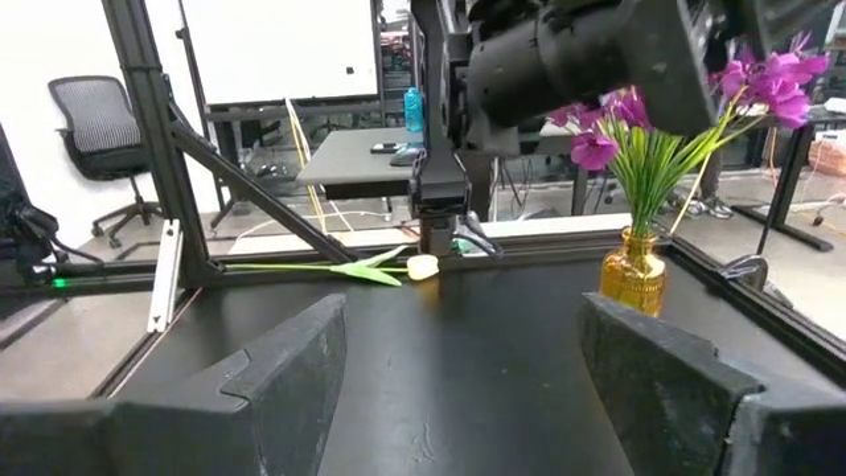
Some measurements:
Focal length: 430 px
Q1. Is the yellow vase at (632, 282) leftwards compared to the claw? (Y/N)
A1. N

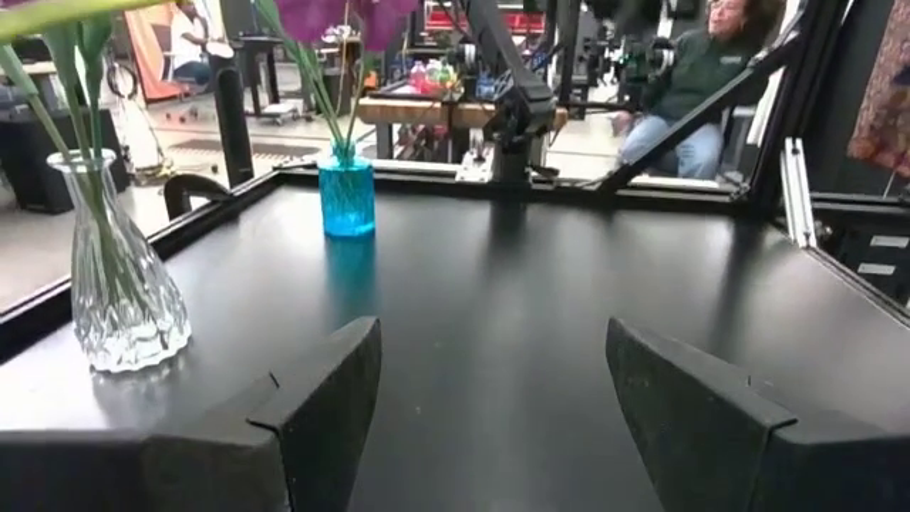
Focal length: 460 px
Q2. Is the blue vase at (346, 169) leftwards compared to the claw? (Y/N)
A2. Y

